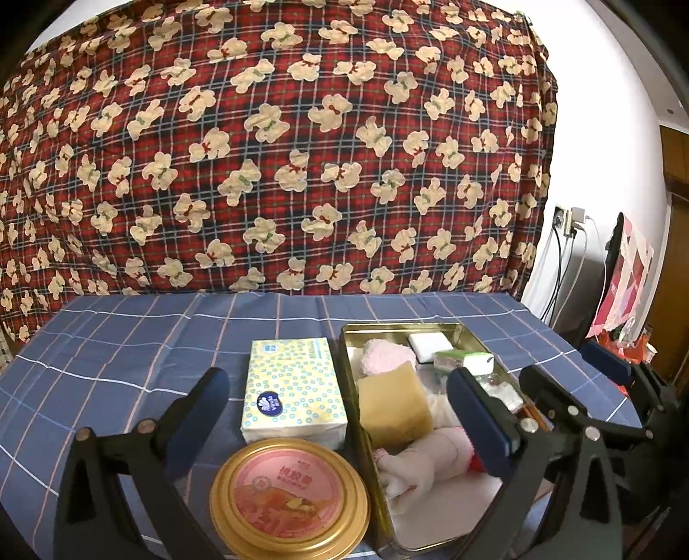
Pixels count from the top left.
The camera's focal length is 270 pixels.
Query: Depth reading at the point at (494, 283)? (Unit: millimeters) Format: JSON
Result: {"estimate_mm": 645}
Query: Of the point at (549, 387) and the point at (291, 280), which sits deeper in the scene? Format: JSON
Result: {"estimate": "point at (291, 280)"}
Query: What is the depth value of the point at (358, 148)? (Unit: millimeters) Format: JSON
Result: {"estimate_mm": 428}
